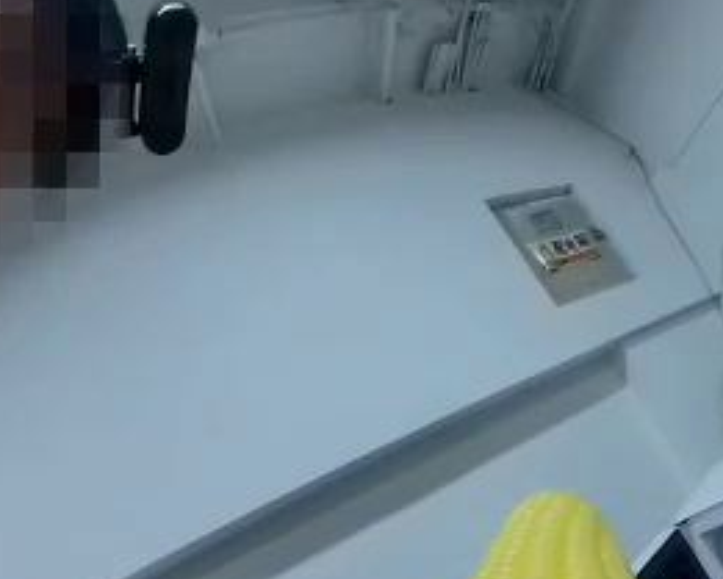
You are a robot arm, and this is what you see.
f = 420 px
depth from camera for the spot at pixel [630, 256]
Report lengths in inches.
Depth: 60.2 in.
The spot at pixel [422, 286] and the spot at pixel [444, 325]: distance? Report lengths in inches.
It's about 6.5 in.
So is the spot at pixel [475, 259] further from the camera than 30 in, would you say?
yes
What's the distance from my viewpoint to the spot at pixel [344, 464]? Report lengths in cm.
The depth is 111.2 cm.
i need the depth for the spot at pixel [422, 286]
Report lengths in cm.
About 144.7 cm.
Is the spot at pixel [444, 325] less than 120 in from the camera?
yes
